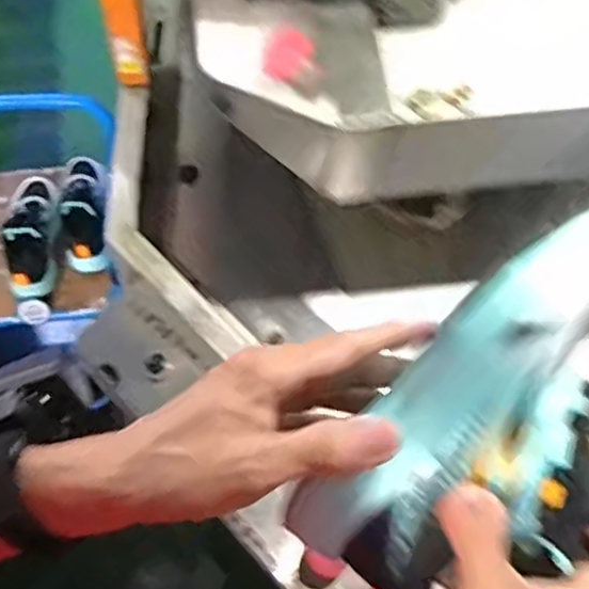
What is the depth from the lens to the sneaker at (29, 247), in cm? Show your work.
Opposite edges: (29, 177), (29, 300)
Physical span across the line of sight ≈ 18.9 cm
Span in the image = 300 - 177 = 123 px
Focal length ≈ 750 px
Depth = focal length * physical span / span in the image = 750 * 18.9 / 123 = 115.2 cm
